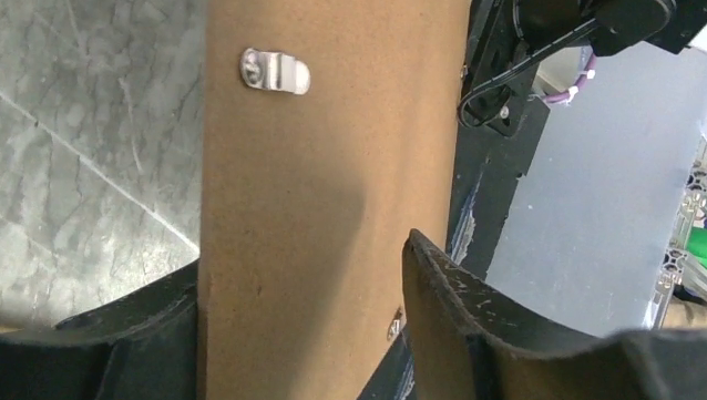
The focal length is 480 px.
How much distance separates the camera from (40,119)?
8.12 inches

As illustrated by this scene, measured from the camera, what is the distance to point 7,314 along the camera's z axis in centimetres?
21.3

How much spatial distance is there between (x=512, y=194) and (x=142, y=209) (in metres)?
0.304

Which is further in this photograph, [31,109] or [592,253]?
[592,253]

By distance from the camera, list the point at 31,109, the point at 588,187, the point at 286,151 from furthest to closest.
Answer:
the point at 588,187
the point at 31,109
the point at 286,151

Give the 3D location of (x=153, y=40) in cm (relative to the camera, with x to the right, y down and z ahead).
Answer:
(-9.7, -7.7, 22.7)

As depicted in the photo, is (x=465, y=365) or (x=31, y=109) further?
(x=31, y=109)

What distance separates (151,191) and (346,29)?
6.11 inches

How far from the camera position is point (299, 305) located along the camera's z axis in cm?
12.4

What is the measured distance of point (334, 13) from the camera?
120mm

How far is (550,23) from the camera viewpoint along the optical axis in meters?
0.342

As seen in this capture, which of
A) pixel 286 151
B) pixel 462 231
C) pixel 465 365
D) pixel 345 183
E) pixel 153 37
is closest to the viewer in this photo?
pixel 465 365

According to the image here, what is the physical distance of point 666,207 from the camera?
64.6 centimetres

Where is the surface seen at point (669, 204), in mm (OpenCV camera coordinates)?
(433, 6, 651)

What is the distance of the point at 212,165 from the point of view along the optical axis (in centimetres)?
8.3

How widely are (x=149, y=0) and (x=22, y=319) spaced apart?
15.8 centimetres

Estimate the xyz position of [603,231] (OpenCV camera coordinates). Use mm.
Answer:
(282, 35, 540)

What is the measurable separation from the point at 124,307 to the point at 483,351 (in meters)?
0.061

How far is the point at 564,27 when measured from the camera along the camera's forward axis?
0.336m

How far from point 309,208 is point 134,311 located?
1.99 inches

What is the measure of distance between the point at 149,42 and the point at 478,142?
0.251 metres

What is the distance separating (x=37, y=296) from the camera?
8.60 inches

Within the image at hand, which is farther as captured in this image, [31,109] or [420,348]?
[31,109]
